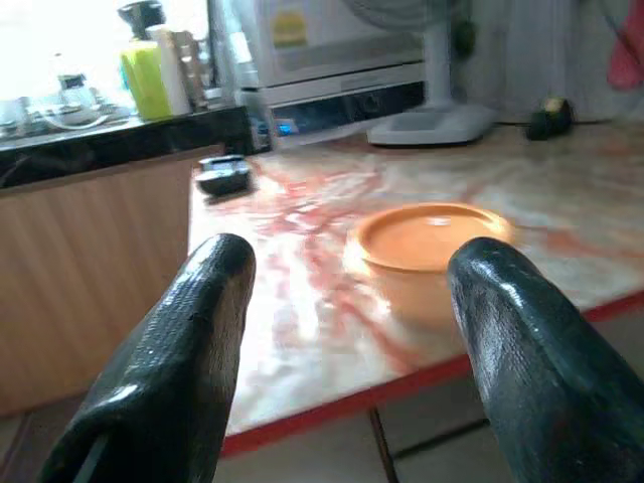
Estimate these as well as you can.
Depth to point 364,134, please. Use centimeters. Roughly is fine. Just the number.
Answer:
107
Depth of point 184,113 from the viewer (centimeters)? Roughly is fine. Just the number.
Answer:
122
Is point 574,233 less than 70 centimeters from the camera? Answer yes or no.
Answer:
Yes.
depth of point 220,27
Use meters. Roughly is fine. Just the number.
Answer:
1.21
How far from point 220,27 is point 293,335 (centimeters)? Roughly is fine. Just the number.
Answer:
117
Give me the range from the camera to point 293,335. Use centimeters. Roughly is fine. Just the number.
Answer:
33
